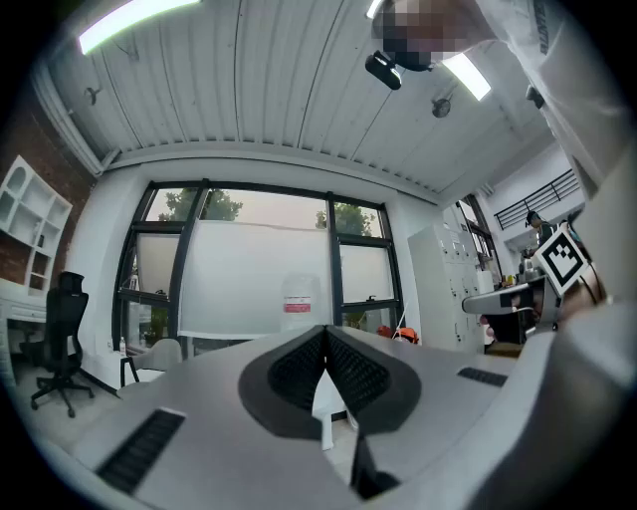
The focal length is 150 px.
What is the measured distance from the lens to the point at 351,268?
181.2 cm

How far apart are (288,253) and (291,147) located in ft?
4.317

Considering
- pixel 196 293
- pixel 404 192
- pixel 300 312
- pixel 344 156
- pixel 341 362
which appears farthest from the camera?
pixel 404 192

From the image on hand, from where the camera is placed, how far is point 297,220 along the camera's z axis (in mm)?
1859

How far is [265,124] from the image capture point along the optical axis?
1.286m

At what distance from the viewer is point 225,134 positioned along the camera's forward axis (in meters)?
1.303

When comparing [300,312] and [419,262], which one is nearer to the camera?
[300,312]

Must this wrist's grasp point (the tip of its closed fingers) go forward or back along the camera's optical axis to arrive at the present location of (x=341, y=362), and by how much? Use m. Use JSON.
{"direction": "back", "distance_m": 0.026}

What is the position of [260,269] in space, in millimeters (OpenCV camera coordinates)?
(-680, 168, 1532)

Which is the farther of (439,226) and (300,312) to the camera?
(439,226)

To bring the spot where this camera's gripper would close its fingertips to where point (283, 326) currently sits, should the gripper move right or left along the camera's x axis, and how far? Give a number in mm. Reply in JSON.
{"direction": "left", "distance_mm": 275}

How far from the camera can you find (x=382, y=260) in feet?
6.589

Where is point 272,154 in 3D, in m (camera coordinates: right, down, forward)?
(-0.595, -1.148, 1.502)

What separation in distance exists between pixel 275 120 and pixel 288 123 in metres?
0.145

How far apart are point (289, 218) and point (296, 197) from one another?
36.4 cm

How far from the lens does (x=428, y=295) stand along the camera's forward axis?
1.457m

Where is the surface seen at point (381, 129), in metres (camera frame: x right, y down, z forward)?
(0.680, -1.454, 1.397)

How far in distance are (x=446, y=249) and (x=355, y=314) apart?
1325 millimetres

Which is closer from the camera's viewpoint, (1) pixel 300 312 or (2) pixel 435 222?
(1) pixel 300 312

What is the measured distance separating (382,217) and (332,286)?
4.629ft

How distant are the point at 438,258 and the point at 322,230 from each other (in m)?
1.387

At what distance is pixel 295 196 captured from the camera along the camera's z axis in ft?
6.488

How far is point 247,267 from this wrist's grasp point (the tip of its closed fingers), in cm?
161.9

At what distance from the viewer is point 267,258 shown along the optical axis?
1.590m

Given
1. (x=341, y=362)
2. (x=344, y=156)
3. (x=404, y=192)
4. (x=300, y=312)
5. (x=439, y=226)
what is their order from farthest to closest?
(x=404, y=192) > (x=344, y=156) > (x=439, y=226) > (x=300, y=312) > (x=341, y=362)

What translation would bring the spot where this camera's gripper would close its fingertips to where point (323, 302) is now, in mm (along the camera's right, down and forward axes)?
(-4, 485, 1503)

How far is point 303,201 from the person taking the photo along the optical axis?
1.984 m
